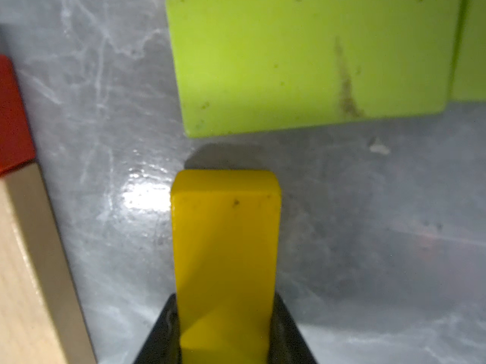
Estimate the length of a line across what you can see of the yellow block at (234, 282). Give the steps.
True size ≈ 2.8 cm
Edge pixels: (176, 282), (274, 282)
Size in pixels = 274 − 176 = 98 px
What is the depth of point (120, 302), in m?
0.10
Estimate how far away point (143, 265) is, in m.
0.09
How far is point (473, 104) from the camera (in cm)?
6.8
